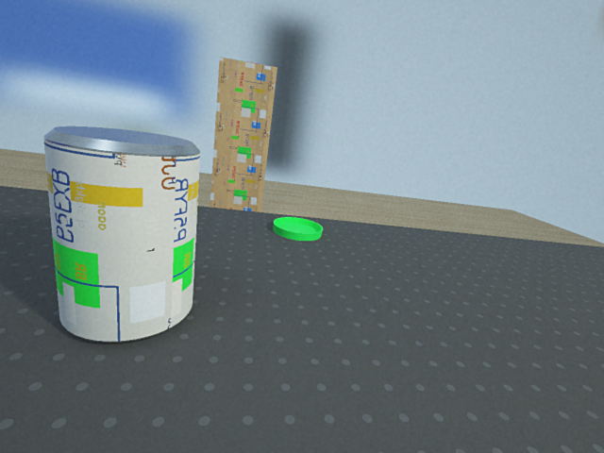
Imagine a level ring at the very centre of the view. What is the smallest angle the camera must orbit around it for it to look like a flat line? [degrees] 18 degrees
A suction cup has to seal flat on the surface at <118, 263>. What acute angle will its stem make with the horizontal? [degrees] 0 degrees
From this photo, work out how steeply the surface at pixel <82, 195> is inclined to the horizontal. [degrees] 90 degrees
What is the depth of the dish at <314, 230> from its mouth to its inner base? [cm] 0.7 cm
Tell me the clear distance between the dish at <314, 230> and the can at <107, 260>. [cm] 16.1 cm
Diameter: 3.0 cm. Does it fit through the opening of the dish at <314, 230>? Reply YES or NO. YES
